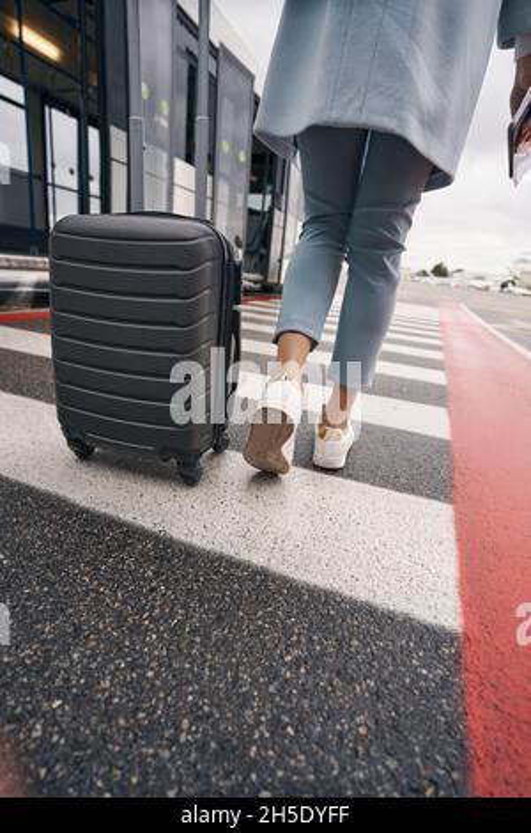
Could you tell me whether the white sneaker near <277, 424> would fit into a gap 43 mm wide?
Answer:
No.
Would a 520 mm slot accommodate the black suitcase near <142, 334> widthwise?
Answer:
Yes.
I'm wondering how far the light blue jeans near <354, 234> is from the white sneaker near <277, 424>. Roughly is fine.
Answer:
460 mm.
